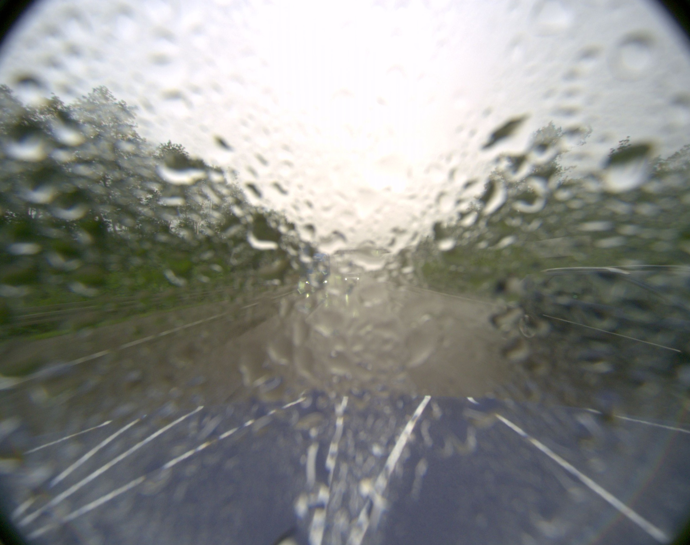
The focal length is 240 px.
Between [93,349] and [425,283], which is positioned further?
[425,283]

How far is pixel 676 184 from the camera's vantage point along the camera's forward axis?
2305cm

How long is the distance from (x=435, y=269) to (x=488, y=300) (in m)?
16.3

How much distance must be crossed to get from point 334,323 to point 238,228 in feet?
145

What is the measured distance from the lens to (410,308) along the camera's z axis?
10501mm

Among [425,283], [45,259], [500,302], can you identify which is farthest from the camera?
[45,259]

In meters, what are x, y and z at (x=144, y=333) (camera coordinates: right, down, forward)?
(-6.44, 1.84, 7.74)

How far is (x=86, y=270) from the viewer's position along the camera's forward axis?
30.9 meters

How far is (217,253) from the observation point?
40.1 m

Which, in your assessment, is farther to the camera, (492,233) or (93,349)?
(492,233)

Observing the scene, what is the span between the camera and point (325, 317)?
917 centimetres

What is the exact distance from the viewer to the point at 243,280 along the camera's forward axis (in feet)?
100

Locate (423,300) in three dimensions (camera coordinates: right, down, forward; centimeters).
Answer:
(405, 132, 1281)

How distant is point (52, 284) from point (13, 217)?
17921mm

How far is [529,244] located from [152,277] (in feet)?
105

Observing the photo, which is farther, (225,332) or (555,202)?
(555,202)

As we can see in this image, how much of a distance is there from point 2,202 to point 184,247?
18530 mm

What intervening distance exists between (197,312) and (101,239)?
121 ft

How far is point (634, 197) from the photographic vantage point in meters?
25.3

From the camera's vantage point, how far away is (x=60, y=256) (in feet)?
112

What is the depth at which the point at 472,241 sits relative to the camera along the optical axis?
221ft

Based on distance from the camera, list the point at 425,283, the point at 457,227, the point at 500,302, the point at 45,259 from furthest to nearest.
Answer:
the point at 457,227 → the point at 45,259 → the point at 425,283 → the point at 500,302

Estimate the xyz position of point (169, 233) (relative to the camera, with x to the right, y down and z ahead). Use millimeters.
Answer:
(-29300, -6824, 40043)
